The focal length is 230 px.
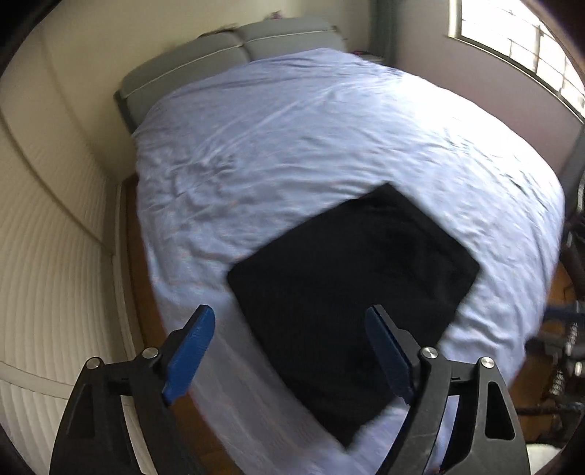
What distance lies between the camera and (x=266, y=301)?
28.7 centimetres

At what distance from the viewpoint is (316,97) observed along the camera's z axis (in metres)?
0.747

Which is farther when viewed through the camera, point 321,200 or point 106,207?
point 106,207

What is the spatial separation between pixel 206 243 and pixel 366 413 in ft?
1.380

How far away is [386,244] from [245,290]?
0.205m

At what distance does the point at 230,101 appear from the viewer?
848mm

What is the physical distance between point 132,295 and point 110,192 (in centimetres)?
95.7

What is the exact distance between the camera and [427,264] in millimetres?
272

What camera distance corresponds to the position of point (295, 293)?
286 millimetres

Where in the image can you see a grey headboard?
(226, 58)

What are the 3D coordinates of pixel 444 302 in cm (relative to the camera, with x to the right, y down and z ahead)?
(21.0, 7.4, 24.8)

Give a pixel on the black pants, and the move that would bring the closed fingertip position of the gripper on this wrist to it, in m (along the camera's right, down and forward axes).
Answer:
(350, 292), offset (0.078, 0.022, 0.147)

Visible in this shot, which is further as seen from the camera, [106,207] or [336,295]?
[106,207]

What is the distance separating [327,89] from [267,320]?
96.1 centimetres

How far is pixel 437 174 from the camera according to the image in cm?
46.4

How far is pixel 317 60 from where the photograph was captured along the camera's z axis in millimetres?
1057

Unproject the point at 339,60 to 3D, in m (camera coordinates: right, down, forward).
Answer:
(0.329, -1.233, 1.075)

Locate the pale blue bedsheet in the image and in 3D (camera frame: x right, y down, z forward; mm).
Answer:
(293, 145), at (9, -279, 574)

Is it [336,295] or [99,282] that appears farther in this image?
[99,282]

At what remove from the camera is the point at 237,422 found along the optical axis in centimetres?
27.1
